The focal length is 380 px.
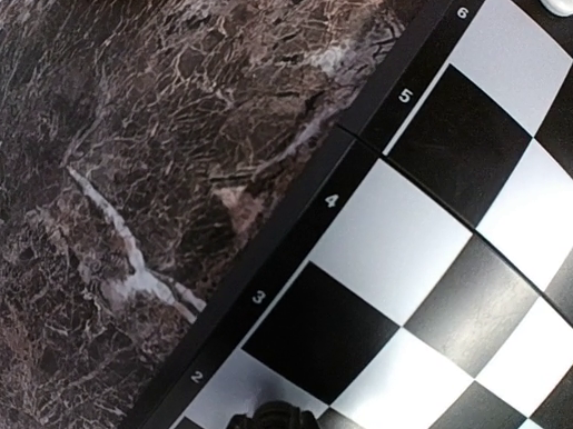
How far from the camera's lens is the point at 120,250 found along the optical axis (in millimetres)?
117

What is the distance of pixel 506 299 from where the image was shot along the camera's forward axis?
0.313 ft

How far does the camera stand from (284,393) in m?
0.101

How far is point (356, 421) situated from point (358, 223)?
5.9 cm

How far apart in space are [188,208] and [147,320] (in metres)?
0.041

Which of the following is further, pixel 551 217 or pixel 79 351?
pixel 79 351

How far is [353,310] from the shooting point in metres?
0.098

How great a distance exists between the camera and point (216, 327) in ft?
0.328

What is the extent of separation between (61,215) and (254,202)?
0.224 ft

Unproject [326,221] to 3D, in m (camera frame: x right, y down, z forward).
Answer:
(0.010, 0.002, 0.096)

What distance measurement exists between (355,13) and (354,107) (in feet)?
0.120

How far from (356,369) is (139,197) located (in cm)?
8.3

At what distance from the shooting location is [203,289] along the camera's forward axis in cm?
11.6

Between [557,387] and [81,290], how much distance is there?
0.551 ft

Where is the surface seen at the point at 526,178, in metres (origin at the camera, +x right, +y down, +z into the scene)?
(0.067, -0.010, 0.092)

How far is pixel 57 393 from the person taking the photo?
0.409ft

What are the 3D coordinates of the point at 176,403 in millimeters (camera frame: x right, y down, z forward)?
(-33, 58, 104)

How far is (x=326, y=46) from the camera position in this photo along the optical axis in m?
0.107

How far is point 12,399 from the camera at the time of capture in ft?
0.417

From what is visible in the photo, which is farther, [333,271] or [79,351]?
[79,351]
